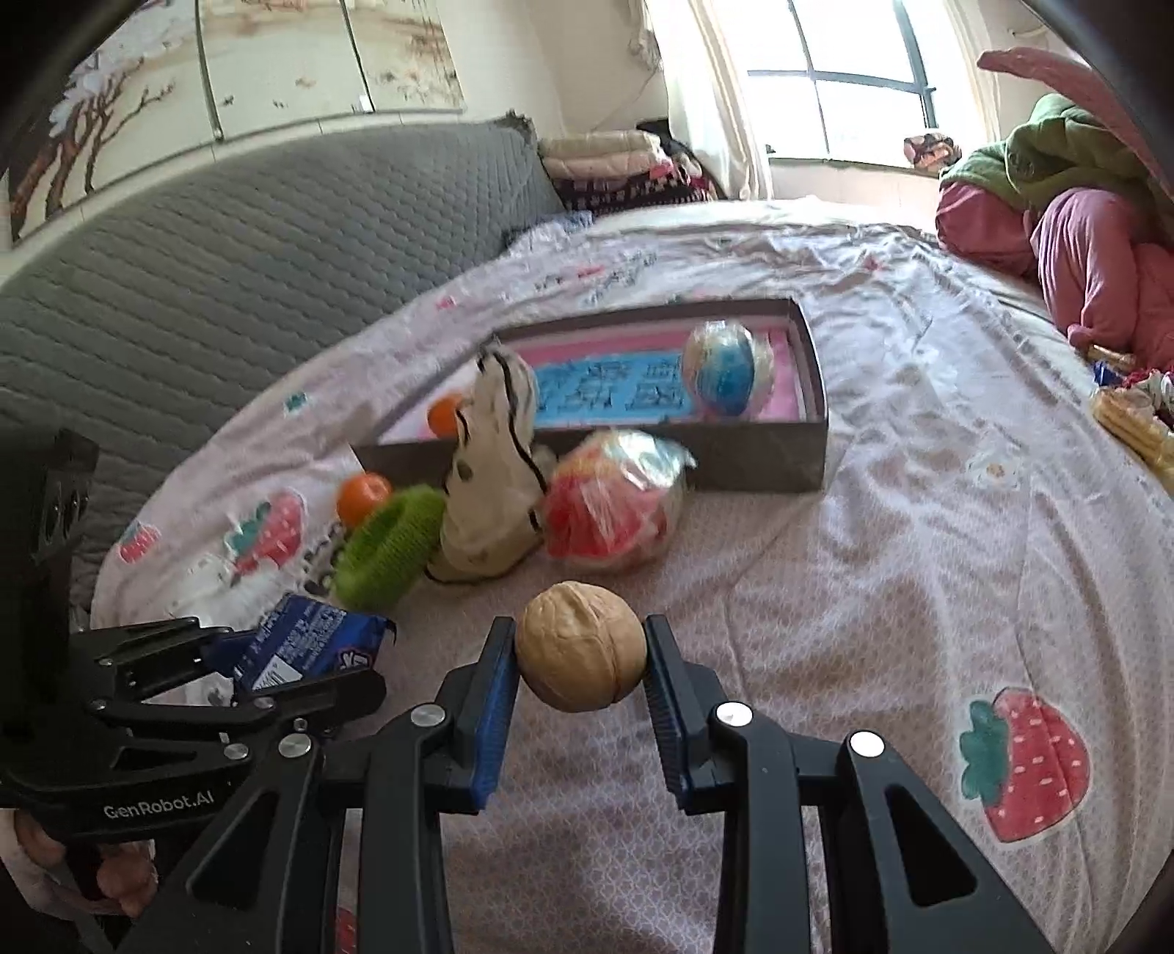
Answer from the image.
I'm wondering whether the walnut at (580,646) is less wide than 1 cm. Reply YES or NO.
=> NO.
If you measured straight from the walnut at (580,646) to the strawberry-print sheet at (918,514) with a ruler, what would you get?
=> My estimate is 17.0 cm.
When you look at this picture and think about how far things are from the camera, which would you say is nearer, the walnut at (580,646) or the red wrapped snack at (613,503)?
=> That would be the walnut.
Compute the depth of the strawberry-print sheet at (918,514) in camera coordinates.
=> Depth: 16.4 cm.
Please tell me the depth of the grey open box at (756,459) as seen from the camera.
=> Roughly 19.6 cm from the viewpoint.
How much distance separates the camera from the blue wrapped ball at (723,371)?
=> Close to 21.1 cm.
